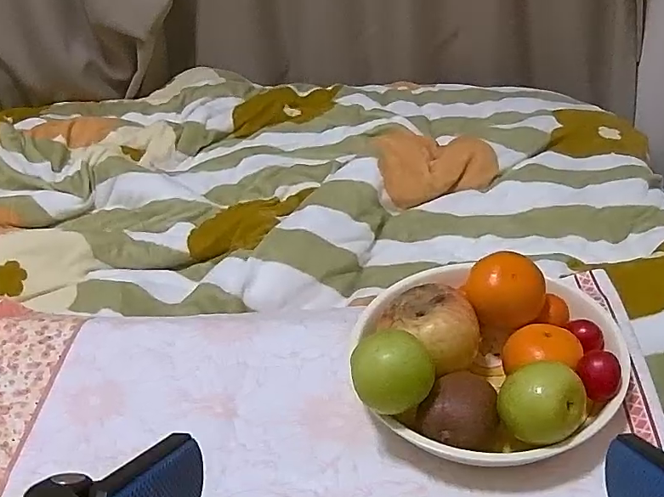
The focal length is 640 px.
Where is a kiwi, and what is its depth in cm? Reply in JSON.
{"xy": [458, 413], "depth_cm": 38.6}
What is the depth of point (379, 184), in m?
0.994
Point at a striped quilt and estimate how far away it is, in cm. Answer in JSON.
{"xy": [222, 190], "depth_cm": 105.3}
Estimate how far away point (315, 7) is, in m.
1.436
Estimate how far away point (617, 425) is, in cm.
42.4
